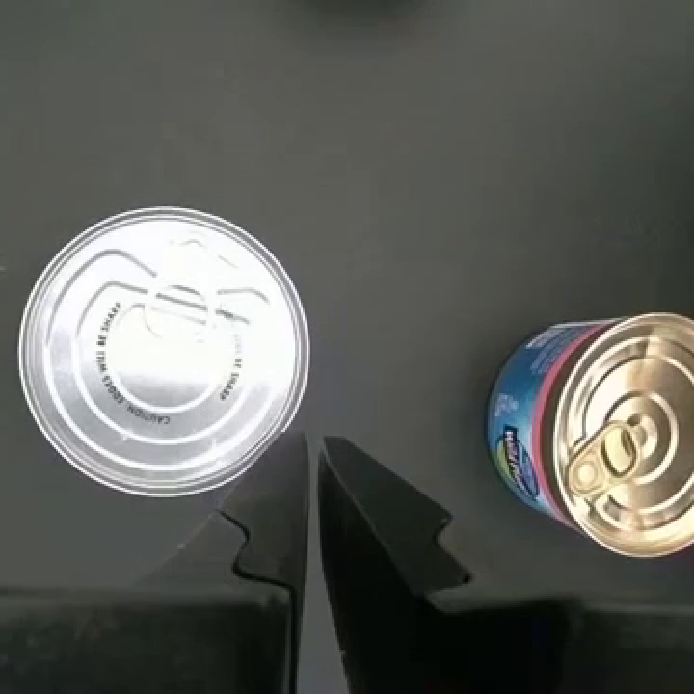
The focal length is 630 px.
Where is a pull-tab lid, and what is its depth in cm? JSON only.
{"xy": [162, 340], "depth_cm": 18.4}
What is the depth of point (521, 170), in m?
0.249
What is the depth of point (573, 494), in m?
0.208
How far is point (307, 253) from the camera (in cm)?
22.9
